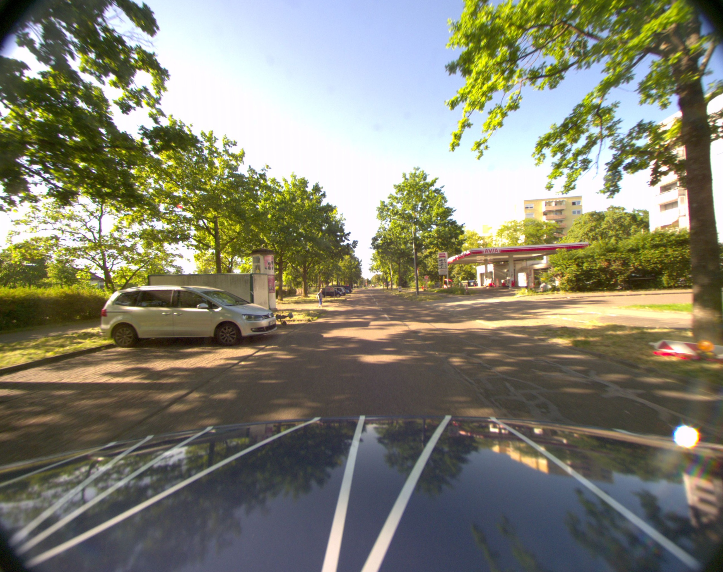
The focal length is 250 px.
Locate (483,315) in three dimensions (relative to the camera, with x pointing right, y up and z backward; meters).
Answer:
(6.15, -1.35, -12.92)

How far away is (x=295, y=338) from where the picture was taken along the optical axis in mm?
8729

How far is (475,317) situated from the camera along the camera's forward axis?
12282 millimetres

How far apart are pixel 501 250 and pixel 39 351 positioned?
118 feet

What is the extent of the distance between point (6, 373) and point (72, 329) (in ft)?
34.4

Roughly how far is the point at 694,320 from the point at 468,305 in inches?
538

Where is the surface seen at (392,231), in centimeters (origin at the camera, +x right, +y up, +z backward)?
(346, 676, -3003)

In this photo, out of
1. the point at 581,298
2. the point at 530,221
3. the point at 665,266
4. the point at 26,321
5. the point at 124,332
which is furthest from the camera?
the point at 530,221

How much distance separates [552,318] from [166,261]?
2412cm

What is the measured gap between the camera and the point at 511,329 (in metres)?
9.03

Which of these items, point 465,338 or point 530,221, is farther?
point 530,221

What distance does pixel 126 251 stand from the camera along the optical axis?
61.6 ft

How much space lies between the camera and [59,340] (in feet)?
30.3

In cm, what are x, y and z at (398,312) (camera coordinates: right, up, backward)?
(230, -148, -1624)

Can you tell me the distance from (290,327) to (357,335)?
12.7ft

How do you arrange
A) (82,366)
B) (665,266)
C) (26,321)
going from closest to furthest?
(82,366)
(26,321)
(665,266)

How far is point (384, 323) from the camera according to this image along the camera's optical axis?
11379 millimetres

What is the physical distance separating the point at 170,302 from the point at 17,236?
1589cm

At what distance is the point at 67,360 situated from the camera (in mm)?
6177

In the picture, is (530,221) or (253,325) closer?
(253,325)

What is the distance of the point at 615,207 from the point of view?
5016 centimetres

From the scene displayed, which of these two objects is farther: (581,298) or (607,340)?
(581,298)

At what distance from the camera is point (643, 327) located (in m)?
7.90
